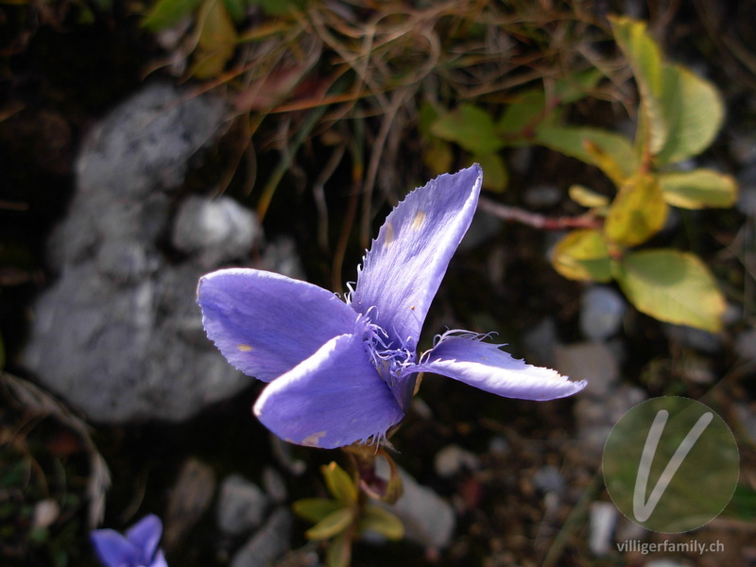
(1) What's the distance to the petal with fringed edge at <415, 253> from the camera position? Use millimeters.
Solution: About 85 millimeters.
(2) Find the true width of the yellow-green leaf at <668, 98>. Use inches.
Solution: I'd put it at 0.5 inches.
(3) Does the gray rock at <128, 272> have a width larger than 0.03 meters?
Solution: Yes.
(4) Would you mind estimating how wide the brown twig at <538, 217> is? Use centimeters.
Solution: 0.3 centimeters
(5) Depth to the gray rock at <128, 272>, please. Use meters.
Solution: 0.128 meters from the camera.
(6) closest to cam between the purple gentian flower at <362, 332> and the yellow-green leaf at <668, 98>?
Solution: The purple gentian flower is in front.
